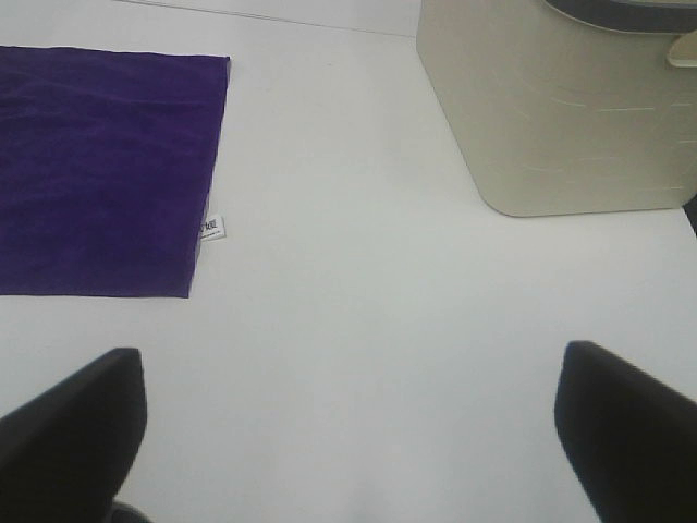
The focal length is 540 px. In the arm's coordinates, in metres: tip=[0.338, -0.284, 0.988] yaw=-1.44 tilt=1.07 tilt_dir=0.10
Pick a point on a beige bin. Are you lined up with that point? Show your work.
Beige bin: pixel (566, 109)
Spot straight below the gripper: below the image
Gap right in the image ~ 0.168 m
Gap up in the image ~ 0.268 m
Image right, in the arm's axes = (cos(yaw), sin(yaw)) = (cos(-1.44), sin(-1.44)) = (0.130, -0.991)
Image up, in the arm's axes = (-sin(yaw), cos(yaw)) = (0.991, 0.130)
Move = gap right * image right + gap up * image up = 0.168 * (0.130, -0.991) + 0.268 * (0.991, 0.130) = (0.287, -0.132) m
Target = tip + move = (0.338, -0.284) + (0.287, -0.132) = (0.625, -0.416) m
Distance to move = sqrt(0.287**2 + (-0.132)**2) = 0.316 m
Lined up (within 0.02 m)? 0.316 >= 0.02, so no
